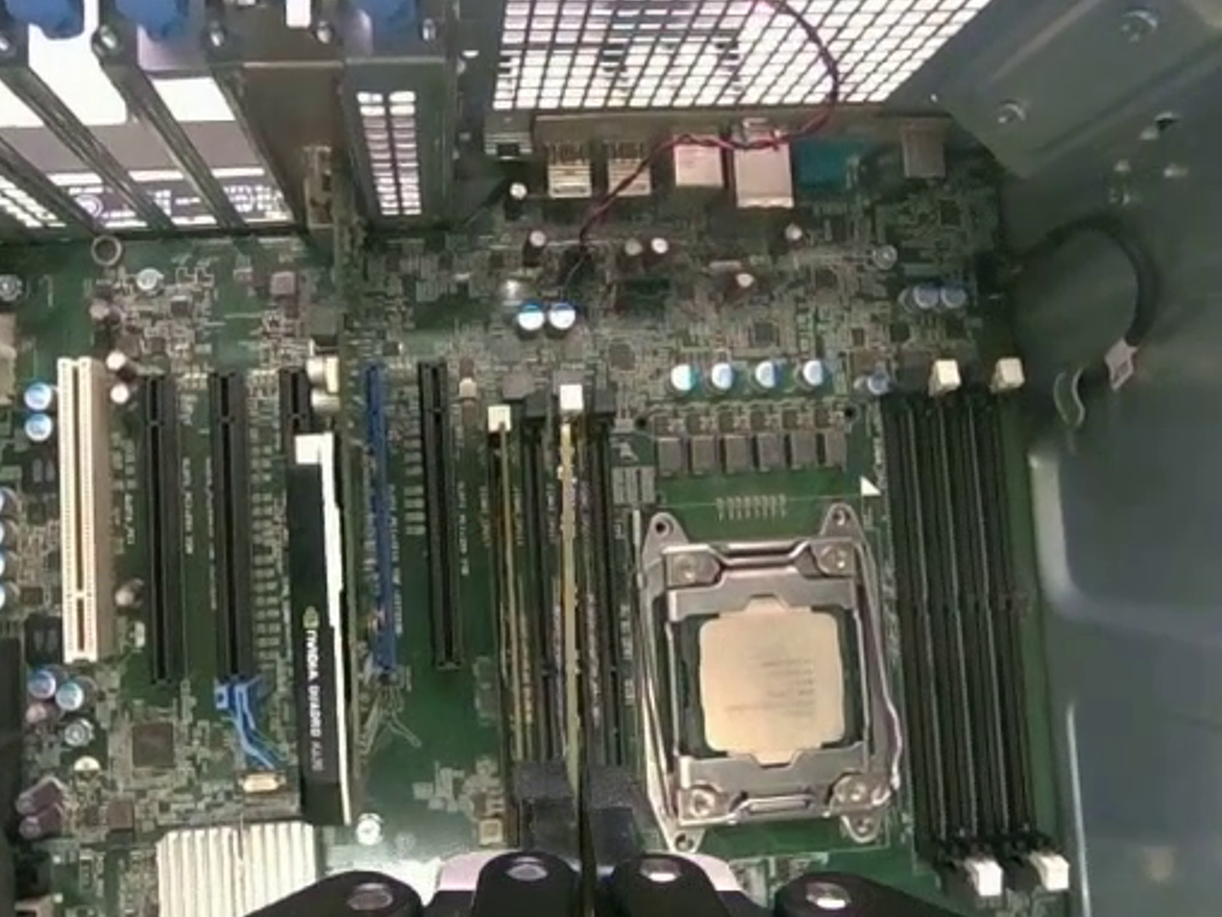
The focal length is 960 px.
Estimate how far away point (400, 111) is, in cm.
20.8
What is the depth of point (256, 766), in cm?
27.8
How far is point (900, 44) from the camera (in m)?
0.232
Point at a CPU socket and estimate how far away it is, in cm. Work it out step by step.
Location: (766, 691)
Edge pixels: (760, 542), (774, 818)
Apparent size = sqrt((774 - 760)^2 + (818 - 542)^2) = 276 px
Real size ≈ 8.2 cm
Depth = focal length * real size / apparent size = 960 * 8.2 / 276 = 28.5 cm
